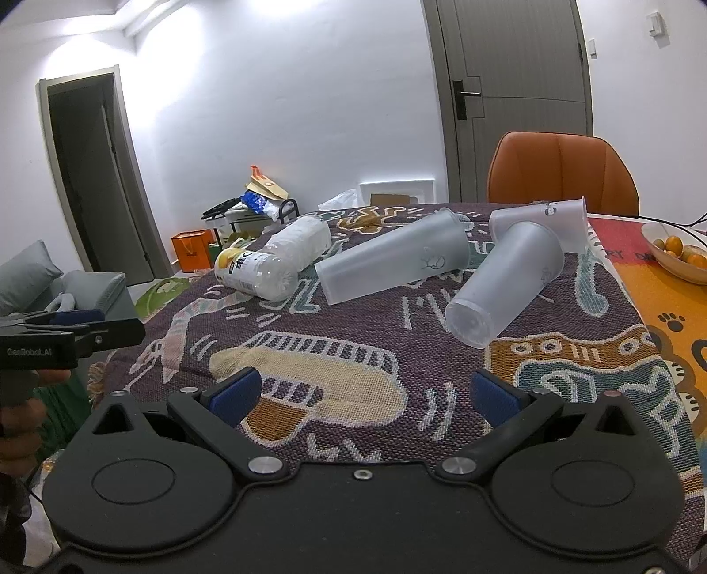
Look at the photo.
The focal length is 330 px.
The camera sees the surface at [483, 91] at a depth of 5 feet.
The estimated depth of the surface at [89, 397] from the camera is 1 foot.
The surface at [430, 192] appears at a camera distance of 6 feet.
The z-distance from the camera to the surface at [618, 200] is 2 feet.
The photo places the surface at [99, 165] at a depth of 7 feet.
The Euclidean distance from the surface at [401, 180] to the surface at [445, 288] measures 5 feet.
